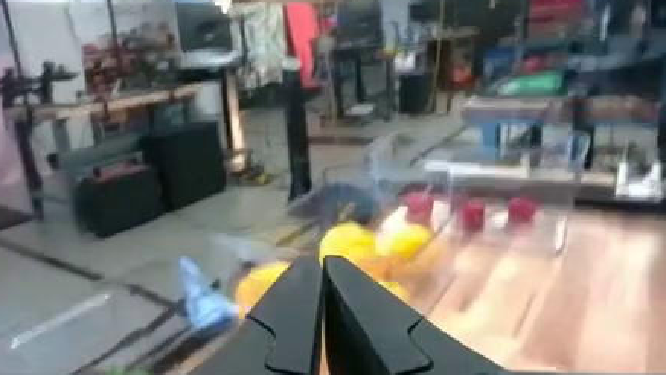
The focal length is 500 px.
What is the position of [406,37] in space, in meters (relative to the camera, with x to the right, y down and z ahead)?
(0.732, -1.544, 5.210)

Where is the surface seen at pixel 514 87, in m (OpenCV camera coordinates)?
(0.655, -0.365, 1.891)

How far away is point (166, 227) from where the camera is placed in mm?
3191

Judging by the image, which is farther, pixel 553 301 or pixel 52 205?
pixel 52 205

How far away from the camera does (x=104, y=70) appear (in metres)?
4.02

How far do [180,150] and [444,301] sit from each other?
3.26 m

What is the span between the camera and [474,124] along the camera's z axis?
174.4 centimetres

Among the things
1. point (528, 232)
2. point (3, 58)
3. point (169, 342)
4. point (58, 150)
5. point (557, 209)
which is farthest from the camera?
point (3, 58)

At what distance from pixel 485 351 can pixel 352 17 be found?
5.17 metres

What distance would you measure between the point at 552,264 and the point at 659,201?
0.713 feet

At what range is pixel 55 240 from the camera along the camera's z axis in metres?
3.08

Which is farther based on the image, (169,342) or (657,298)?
(657,298)

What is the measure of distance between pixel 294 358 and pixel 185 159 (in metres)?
3.64

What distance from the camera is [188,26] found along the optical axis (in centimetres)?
379.3

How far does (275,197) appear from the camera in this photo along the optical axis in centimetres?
368.1

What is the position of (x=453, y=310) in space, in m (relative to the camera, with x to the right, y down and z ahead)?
(0.107, 0.111, 0.460)

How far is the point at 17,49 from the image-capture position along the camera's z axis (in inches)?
152.21

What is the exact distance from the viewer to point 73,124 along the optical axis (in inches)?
132.41

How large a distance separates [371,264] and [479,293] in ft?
0.38

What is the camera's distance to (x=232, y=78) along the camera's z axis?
4105 mm

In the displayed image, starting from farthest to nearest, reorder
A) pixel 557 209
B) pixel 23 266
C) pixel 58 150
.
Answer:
1. pixel 58 150
2. pixel 23 266
3. pixel 557 209

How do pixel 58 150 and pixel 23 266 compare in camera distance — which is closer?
pixel 23 266

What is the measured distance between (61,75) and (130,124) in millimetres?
639
